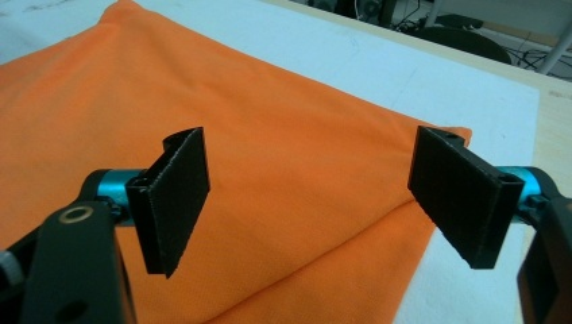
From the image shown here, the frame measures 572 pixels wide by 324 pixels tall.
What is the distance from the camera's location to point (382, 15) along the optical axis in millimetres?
1624

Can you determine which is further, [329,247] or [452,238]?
[329,247]

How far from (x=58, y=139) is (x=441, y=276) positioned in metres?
0.30

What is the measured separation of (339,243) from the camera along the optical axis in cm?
18.4

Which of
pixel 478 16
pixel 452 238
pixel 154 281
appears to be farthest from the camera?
pixel 478 16

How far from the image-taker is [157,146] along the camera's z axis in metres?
0.23

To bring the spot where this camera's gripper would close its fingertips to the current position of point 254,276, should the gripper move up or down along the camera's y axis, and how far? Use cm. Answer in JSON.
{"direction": "down", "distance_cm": 5.7}

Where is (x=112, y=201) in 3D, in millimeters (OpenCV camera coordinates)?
(-46, 10, 78)

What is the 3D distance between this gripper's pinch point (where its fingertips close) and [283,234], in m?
0.08

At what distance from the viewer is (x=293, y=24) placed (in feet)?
1.30

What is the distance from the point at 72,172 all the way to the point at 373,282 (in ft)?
0.72

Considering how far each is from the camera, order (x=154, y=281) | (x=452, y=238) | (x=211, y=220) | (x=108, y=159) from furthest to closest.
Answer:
(x=108, y=159)
(x=211, y=220)
(x=154, y=281)
(x=452, y=238)

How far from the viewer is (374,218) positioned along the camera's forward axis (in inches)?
7.72

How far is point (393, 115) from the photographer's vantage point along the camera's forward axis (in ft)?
0.87

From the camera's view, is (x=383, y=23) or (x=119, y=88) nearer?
(x=119, y=88)

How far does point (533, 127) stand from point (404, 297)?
0.756 ft

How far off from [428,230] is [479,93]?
20.0 cm

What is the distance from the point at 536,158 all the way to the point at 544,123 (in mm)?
68

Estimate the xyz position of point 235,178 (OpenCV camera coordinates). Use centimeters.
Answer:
(-3.6, 1.2, 21.2)

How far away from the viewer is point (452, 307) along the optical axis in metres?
0.17

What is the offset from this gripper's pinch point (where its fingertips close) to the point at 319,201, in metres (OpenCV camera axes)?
(0.014, 0.019, 0.090)

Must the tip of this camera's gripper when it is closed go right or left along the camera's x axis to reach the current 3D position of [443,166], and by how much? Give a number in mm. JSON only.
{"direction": "right", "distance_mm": 43}

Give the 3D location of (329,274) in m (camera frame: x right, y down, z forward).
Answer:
(0.026, 0.066, 0.172)

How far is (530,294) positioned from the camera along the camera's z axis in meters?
0.07

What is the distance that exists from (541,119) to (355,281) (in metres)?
0.30

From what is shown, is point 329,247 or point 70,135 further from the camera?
point 70,135

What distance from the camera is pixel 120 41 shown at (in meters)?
0.34
